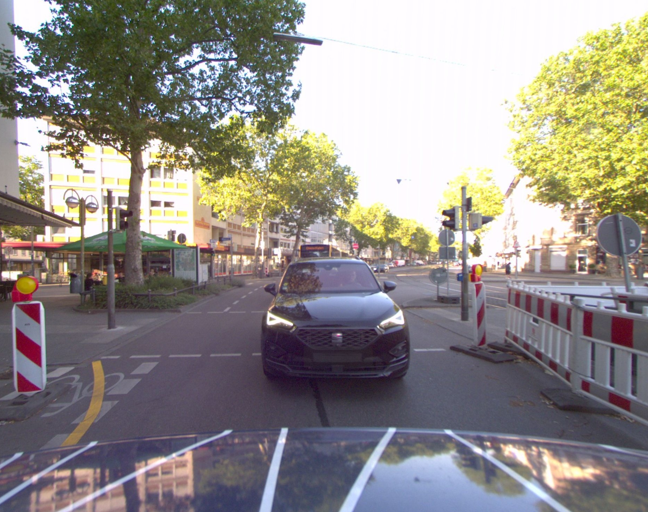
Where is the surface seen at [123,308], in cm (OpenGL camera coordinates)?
(-657, -171, -953)

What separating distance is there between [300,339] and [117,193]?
32.1 meters

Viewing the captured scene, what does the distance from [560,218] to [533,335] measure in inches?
1898

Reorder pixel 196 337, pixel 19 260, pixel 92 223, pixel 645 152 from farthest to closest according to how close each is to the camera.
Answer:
pixel 19 260, pixel 92 223, pixel 645 152, pixel 196 337

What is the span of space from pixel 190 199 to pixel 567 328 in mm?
32357

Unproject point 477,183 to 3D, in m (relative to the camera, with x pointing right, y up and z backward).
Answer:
(23.74, 11.41, -54.88)

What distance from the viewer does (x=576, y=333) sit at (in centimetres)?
352

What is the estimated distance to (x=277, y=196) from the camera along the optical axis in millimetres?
32563

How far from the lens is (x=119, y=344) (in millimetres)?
6204

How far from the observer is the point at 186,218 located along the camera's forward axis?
101 ft

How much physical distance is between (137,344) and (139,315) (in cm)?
361

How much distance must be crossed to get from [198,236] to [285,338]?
3142cm

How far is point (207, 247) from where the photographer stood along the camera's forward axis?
96.7 ft

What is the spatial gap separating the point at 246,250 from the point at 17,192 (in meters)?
26.9

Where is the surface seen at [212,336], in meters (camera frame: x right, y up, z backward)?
(-2.65, -1.88, -7.07)

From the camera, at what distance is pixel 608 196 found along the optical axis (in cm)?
3140

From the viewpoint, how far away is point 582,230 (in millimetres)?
43551

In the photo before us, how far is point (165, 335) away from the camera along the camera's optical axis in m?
7.14

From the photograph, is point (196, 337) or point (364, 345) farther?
point (196, 337)

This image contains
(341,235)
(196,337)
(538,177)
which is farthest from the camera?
(341,235)

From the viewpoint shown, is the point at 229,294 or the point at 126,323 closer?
the point at 126,323

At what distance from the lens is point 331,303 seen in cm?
443

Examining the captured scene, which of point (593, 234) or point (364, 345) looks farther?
point (593, 234)
